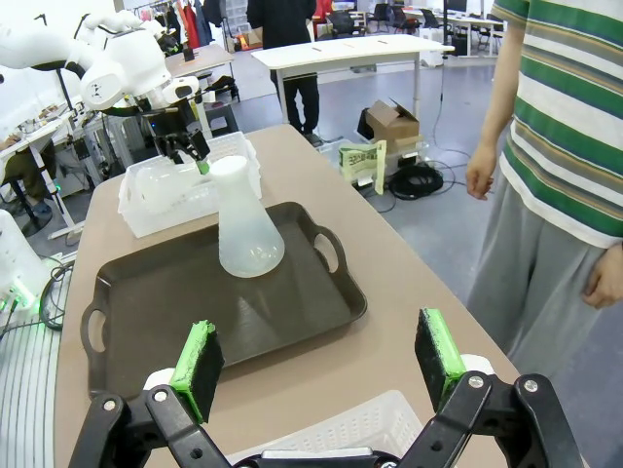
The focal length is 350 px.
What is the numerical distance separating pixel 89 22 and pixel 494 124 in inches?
91.01

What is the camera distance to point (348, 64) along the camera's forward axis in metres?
1.806

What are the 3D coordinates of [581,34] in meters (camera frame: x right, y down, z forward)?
(0.364, -0.280, 0.313)

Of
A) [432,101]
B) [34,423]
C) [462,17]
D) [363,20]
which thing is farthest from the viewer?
[363,20]

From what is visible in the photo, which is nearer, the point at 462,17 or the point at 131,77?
the point at 131,77

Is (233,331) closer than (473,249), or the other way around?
(233,331)

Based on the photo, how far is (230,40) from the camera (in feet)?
18.922

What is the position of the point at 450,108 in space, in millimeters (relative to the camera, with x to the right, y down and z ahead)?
(1389, -1344, 3216)

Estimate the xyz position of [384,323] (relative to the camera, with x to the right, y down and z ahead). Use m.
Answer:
(0.093, 0.105, 0.444)

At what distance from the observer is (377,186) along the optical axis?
2.068 metres

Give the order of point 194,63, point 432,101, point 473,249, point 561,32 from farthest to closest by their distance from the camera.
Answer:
point 432,101 > point 194,63 > point 473,249 > point 561,32

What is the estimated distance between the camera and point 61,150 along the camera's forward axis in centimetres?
263.4

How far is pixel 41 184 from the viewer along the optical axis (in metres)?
2.222

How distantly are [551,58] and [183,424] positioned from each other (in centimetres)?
58.8

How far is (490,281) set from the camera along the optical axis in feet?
2.334

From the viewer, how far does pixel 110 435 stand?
0.236 feet

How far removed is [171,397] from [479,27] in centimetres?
634.4

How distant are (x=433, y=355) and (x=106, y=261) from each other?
659 millimetres

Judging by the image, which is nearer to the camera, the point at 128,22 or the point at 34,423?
the point at 34,423

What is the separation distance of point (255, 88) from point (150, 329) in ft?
14.125

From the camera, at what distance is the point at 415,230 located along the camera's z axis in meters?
1.860

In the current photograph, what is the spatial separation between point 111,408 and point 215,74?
5470 millimetres

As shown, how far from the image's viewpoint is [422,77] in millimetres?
4109
